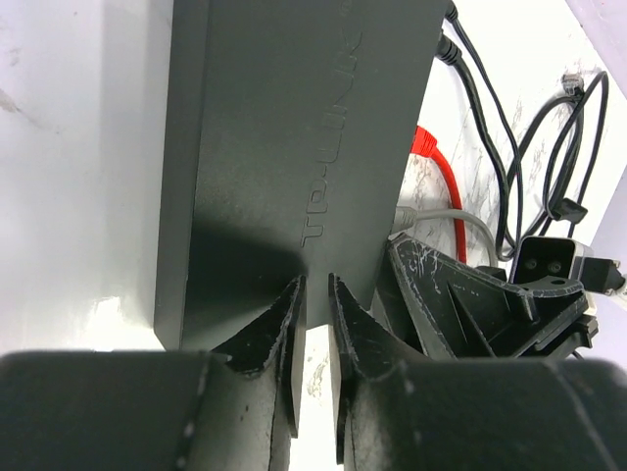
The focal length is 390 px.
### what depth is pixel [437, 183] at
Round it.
24 cm

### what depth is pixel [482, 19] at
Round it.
21 cm

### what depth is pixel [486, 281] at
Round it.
20 cm

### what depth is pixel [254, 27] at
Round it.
10 cm

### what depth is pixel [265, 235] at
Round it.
13 cm

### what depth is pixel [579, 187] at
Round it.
46 cm

